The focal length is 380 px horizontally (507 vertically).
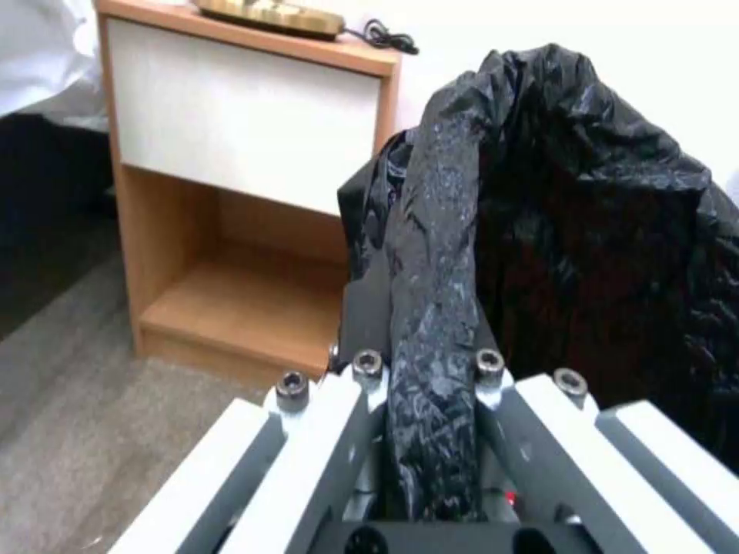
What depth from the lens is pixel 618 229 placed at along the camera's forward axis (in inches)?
7.59

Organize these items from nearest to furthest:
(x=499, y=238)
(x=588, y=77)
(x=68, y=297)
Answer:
(x=588, y=77), (x=499, y=238), (x=68, y=297)

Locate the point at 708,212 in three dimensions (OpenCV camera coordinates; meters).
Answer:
(0.162, -0.023, 0.178)

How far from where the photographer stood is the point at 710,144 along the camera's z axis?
814mm

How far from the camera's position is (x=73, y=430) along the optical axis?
1.810 ft

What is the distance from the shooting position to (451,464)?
81 mm

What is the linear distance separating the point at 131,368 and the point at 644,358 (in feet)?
2.38

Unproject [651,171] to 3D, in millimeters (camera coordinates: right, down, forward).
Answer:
(137, -38, 180)

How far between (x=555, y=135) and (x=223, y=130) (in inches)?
17.86

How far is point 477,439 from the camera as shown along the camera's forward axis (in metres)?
0.09

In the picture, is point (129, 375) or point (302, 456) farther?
point (129, 375)

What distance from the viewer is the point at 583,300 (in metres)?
0.21

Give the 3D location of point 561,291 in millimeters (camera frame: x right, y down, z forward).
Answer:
(107, 6, 209)

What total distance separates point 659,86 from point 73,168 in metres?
1.13

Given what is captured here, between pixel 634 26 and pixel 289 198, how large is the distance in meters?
0.76

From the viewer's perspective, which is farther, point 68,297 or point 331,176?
point 68,297

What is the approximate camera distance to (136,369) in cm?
65.0

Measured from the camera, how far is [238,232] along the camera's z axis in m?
0.90

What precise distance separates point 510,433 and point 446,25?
84.8cm

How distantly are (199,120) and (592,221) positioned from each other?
0.49 m

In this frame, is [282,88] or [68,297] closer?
[282,88]

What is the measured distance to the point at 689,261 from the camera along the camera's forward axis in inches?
7.46

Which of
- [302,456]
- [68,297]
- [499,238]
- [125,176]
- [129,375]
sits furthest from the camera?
[68,297]
